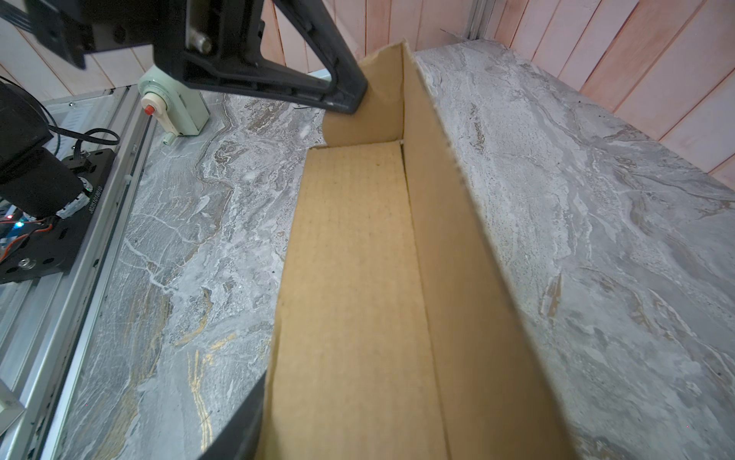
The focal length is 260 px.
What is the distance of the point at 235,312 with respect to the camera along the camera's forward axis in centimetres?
24.7

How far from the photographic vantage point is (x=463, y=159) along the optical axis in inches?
13.91

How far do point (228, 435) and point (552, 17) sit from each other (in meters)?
0.709

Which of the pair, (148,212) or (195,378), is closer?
(195,378)

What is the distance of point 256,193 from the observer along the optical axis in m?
0.337

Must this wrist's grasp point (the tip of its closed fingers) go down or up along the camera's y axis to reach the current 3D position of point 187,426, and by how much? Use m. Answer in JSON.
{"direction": "down", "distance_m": 0.093}

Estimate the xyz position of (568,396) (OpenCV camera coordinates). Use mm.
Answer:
(164, 120, 195)

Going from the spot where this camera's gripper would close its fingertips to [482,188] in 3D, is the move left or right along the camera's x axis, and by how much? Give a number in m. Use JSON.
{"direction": "right", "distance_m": 0.162}

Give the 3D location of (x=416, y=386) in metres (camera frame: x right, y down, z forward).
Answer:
(0.015, 0.036, 0.062)

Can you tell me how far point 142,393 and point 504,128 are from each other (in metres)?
0.515

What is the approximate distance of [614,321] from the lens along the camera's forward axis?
224 mm

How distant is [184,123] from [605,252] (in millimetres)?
563

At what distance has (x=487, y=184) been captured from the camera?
0.325 meters

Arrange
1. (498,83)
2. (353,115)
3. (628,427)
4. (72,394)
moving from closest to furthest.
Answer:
(353,115)
(628,427)
(72,394)
(498,83)

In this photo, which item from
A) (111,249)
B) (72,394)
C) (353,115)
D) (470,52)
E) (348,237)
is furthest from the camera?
(470,52)

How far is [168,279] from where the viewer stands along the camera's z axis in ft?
0.892

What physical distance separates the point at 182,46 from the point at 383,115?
3.42 inches

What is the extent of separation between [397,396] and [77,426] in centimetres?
29.0

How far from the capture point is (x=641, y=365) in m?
0.204

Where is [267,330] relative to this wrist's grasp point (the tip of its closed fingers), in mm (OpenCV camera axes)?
(-79, 38, 141)

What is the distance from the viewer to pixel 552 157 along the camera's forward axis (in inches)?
13.70

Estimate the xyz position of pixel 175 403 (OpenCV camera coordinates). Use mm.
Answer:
(-143, 133, 207)

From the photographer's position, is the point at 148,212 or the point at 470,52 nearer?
the point at 148,212

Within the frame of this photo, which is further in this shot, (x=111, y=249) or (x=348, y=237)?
(x=111, y=249)

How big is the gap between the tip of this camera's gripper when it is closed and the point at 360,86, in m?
0.111

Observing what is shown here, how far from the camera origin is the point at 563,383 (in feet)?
0.656

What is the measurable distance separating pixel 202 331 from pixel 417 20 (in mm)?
664
